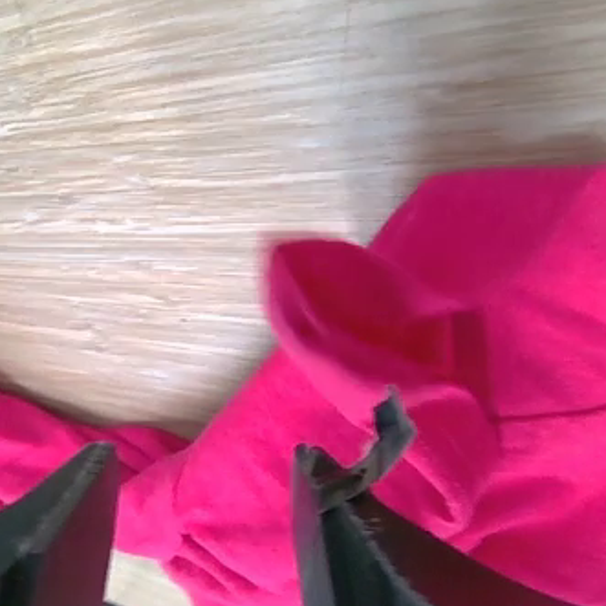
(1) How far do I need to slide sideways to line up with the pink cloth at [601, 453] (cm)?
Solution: With respect to the gripper tips, the lateral displacement of the pink cloth at [601, 453] is 11.0 centimetres right.
